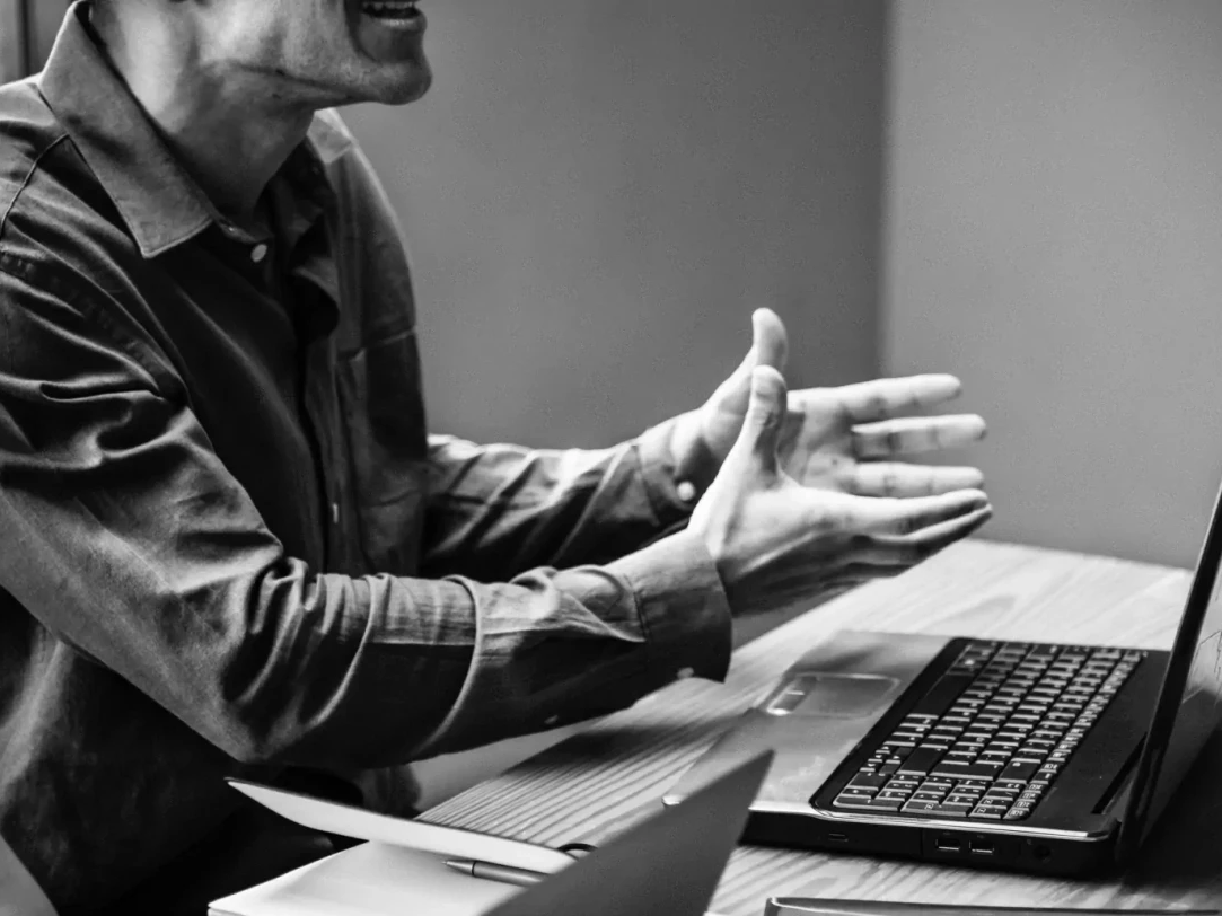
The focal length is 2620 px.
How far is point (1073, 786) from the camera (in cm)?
154.4
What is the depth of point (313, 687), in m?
1.71
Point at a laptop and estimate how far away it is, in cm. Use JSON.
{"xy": [1035, 705], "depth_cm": 170.3}
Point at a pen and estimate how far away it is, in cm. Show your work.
Location: (495, 871)
Edges: (444, 861), (545, 878)
Span in pixels = sqrt((545 - 444)^2 + (878 - 861)^2) = 102 px
True span ≈ 5.4 cm
Distance from the camera = focal length * true span / span in pixels = 2620 * 5.4 / 102 = 138.7 cm
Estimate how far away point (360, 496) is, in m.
2.06
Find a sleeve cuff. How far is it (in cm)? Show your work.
Location: (682, 607)
Edges: (658, 542), (706, 678)
Span in pixels = sqrt((706 - 658)^2 + (678 - 542)^2) = 144 px
True span ≈ 9.8 cm
Distance from the camera = focal length * true span / span in pixels = 2620 * 9.8 / 144 = 178.3 cm
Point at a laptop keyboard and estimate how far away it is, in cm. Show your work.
Location: (988, 732)
Edges: (836, 808), (1142, 652)
Span in pixels = sqrt((1142 - 836)^2 + (808 - 652)^2) = 343 px
True span ≈ 21.6 cm
Distance from the camera = focal length * true span / span in pixels = 2620 * 21.6 / 343 = 165.0 cm
